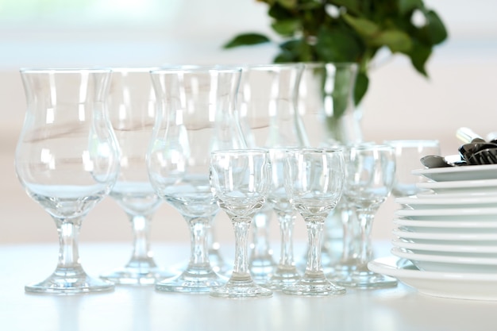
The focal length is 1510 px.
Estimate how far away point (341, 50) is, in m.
1.515
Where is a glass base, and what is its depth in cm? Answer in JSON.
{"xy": [70, 284], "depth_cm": 125.4}
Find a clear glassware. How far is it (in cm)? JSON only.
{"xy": [67, 161], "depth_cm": 124.1}
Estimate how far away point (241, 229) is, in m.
1.193
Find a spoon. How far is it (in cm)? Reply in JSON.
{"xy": [434, 161], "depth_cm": 120.8}
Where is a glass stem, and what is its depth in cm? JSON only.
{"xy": [365, 235], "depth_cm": 131.2}
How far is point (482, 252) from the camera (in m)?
1.136
